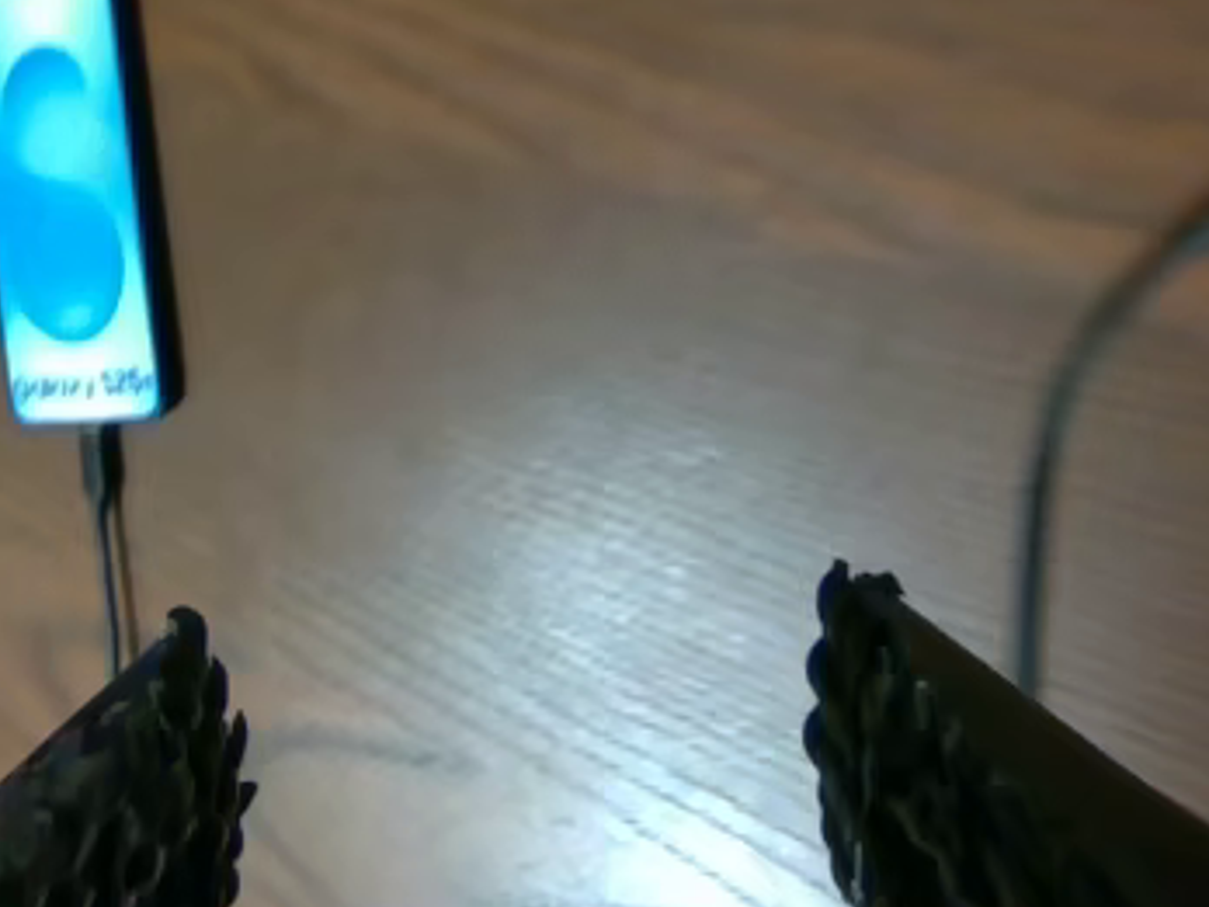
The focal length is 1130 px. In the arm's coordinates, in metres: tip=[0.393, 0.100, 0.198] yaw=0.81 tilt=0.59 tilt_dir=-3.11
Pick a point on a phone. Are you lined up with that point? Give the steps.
Phone: pixel (50, 15)
Spot straight below the gripper: (843, 413)
Error right in the image ≈ -0.256 m
Error up in the image ≈ 0.119 m
Image right, in the arm's axes = (cos(yaw), sin(yaw)) = (cos(0.81), sin(0.81)) = (0.689, 0.724)
Image up, in the arm's axes = (-sin(yaw), cos(yaw)) = (-0.724, 0.689)
Move = error right × image right + error up × image up = -0.256 × (0.689, 0.724) + 0.119 × (-0.724, 0.689) = (-0.263, -0.103) m
Goal = tip + move = (0.393, 0.100) + (-0.263, -0.103) = (0.130, -0.003) m
Length of the move = √((-0.263)² + (-0.103)²) = 0.282 m
Lined up (within 0.02 m)? 0.282 ≥ 0.02, so no
